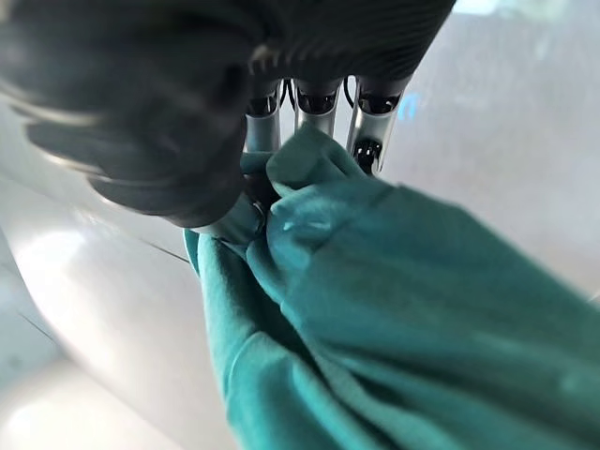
Query: Of the two, the point at [519, 425] and the point at [453, 218], which is closest to the camera?
Result: point at [519, 425]
Query: Judging by depth only, is the point at [461, 121] nearer to the viewer than the point at [237, 49]? Yes or no?
Result: no
Query: Tell me how far it is between the point at [453, 218] and the point at [461, 121]. Answer in inches. No need to be exact.
Result: 15
Query: Calculate the distance from the point at [237, 49] to the point at [519, 425]. Answer in inches. No need to be exact.
Result: 4
Query: What is the depth value of the point at [388, 199] in inches? No need to be exact.
Result: 4
